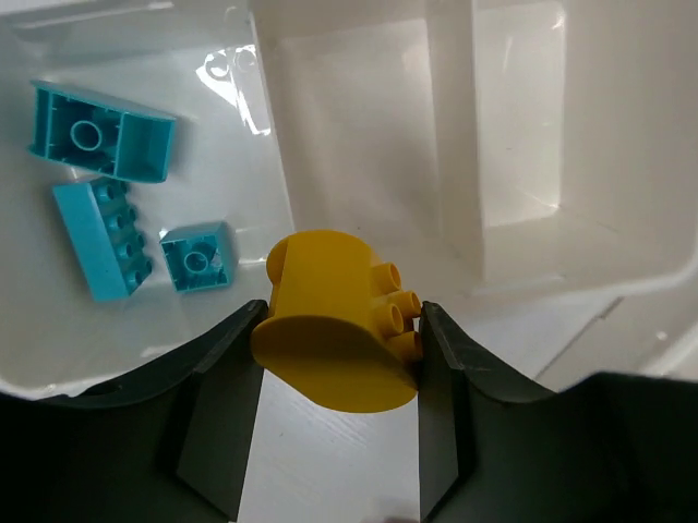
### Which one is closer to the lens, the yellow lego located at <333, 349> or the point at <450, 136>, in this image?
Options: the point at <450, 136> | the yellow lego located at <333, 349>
the yellow lego located at <333, 349>

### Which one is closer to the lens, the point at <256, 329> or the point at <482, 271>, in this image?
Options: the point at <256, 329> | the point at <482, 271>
the point at <256, 329>

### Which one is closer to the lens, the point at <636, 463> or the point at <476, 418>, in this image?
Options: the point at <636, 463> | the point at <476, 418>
the point at <636, 463>

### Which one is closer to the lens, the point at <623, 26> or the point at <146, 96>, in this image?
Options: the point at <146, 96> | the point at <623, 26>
the point at <623, 26>

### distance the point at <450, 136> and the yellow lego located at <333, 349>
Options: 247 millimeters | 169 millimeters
169 millimeters

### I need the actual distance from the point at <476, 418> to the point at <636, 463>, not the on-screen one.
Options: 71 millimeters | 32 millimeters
32 millimeters

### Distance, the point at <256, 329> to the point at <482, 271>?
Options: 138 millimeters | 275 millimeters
138 millimeters

